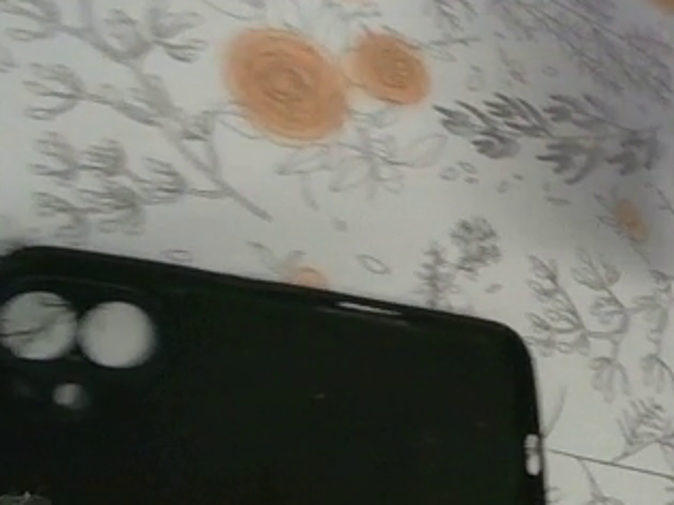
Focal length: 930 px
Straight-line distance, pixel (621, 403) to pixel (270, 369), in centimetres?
I get 12.3 cm.

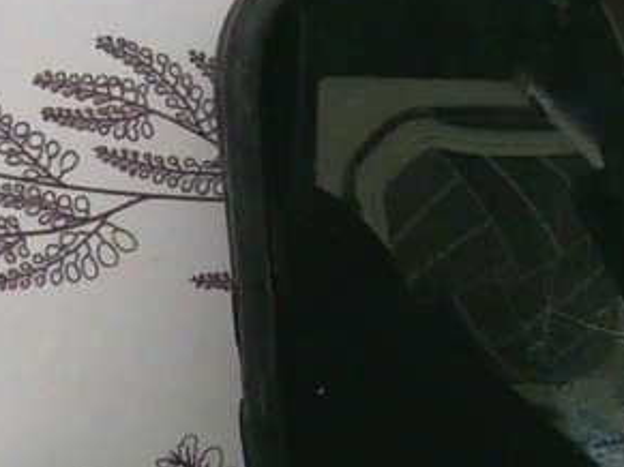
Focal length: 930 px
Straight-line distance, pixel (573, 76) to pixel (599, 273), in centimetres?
I get 2.0 cm.

